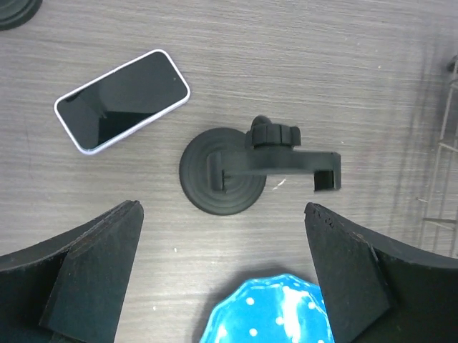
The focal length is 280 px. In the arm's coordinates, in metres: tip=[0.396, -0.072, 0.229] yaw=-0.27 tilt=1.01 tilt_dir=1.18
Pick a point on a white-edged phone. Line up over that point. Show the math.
White-edged phone: pixel (122, 100)
Going straight down, the gripper lands at: (195, 207)
Offset right in the picture ≈ -0.089 m
Offset up in the picture ≈ 0.129 m
Picture right, in the arm's axes = (cos(yaw), sin(yaw)) = (cos(-0.27), sin(-0.27)) = (0.964, -0.267)
Picture up, in the arm's axes = (-sin(yaw), cos(yaw)) = (0.267, 0.964)
Move = offset right · picture right + offset up · picture up = -0.089 · (0.964, -0.267) + 0.129 · (0.267, 0.964) = (-0.051, 0.148) m
Goal = tip + move = (0.396, -0.072) + (-0.051, 0.148) = (0.345, 0.076) m
Distance to move = √((-0.051)² + 0.148²) = 0.157 m
Lined up already (within 0.02 m)? 0.157 ≥ 0.02, so no
